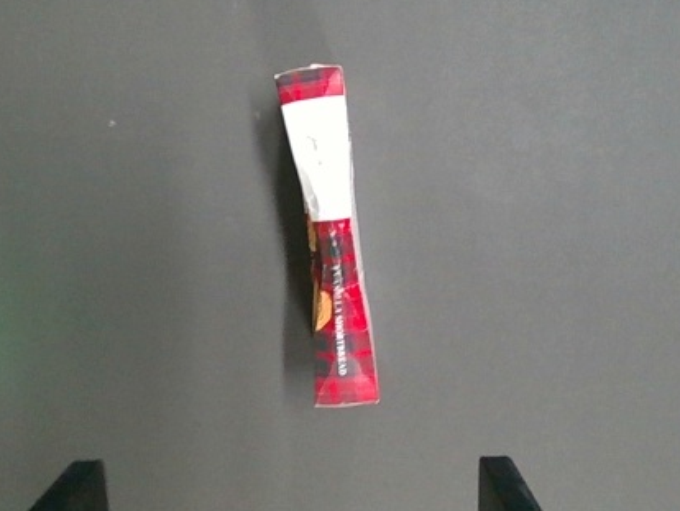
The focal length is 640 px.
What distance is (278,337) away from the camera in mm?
511

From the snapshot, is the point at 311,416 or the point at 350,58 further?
the point at 311,416

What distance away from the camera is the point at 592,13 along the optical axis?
0.472 metres

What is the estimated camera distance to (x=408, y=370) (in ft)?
1.674

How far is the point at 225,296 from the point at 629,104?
34.3 centimetres

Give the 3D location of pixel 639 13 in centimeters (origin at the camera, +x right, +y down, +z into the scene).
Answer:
(22.1, -17.8, 47.1)

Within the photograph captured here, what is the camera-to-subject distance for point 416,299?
1.651 feet

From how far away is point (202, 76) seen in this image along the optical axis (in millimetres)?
489

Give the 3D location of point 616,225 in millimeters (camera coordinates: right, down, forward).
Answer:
(213, -23, 490)

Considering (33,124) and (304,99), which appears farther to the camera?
(33,124)

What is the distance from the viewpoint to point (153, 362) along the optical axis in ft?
1.700

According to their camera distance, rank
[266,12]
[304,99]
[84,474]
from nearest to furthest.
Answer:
[84,474]
[304,99]
[266,12]

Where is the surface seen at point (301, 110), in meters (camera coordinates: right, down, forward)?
(-0.023, -0.087, 0.386)

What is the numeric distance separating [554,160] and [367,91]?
15.2 cm

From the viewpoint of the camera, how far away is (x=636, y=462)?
0.511 meters

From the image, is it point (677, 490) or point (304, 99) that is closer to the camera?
point (304, 99)

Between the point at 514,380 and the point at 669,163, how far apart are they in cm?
20.3

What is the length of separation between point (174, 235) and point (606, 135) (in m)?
0.342

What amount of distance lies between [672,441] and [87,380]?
0.477 metres

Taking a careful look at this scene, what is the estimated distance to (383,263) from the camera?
501 millimetres

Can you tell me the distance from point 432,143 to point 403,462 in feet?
0.843

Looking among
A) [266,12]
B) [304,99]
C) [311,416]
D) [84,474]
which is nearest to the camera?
[84,474]

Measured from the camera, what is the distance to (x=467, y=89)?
483 millimetres
